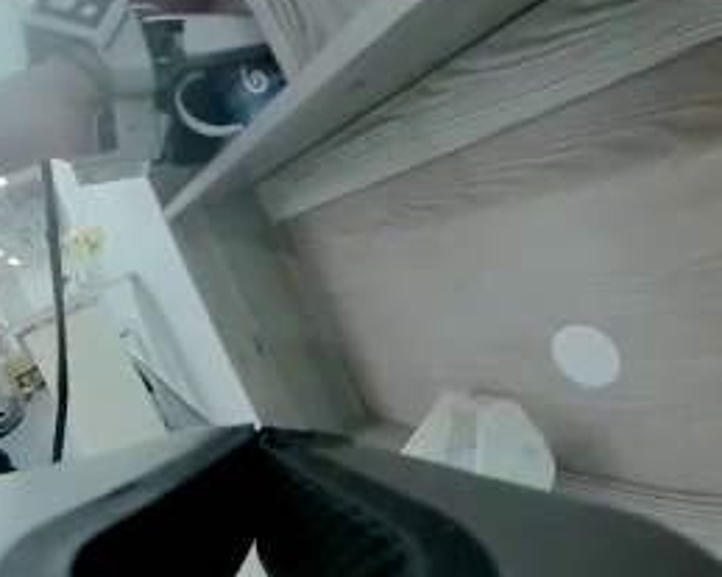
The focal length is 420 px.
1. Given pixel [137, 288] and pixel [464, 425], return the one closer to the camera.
pixel [464, 425]
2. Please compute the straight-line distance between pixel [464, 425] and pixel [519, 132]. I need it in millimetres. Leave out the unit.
235
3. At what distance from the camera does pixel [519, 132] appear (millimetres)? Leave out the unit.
250
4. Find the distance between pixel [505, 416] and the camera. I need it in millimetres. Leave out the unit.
339
